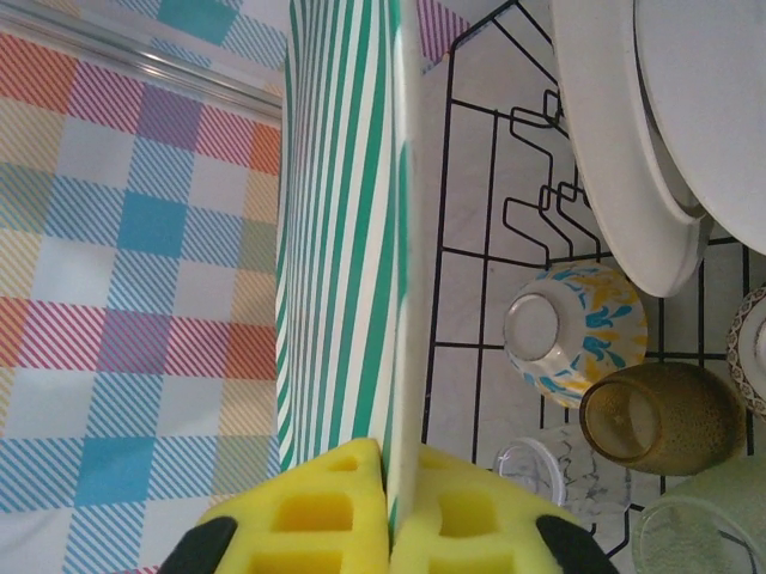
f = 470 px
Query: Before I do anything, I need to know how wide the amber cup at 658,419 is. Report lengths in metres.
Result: 0.065
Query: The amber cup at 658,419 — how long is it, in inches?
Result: 3.8
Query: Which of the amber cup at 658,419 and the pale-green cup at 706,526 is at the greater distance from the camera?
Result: amber cup
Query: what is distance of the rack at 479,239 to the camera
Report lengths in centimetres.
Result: 53.8
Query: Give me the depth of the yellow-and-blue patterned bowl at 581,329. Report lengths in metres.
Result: 0.335
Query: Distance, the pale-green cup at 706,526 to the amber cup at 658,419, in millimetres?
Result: 65
